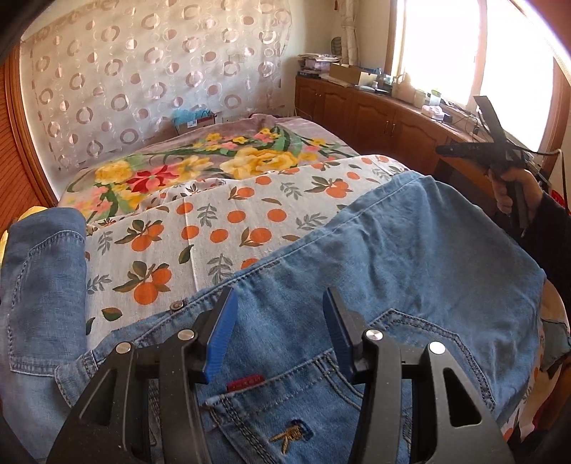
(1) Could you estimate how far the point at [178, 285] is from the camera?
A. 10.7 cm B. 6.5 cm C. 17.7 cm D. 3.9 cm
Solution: C
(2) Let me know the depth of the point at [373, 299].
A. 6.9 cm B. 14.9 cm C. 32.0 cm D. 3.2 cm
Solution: B
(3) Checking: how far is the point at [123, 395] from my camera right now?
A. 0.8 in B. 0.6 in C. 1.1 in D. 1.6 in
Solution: D
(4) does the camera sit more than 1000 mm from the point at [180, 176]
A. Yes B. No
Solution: B
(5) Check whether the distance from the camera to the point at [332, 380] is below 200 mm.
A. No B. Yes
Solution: B
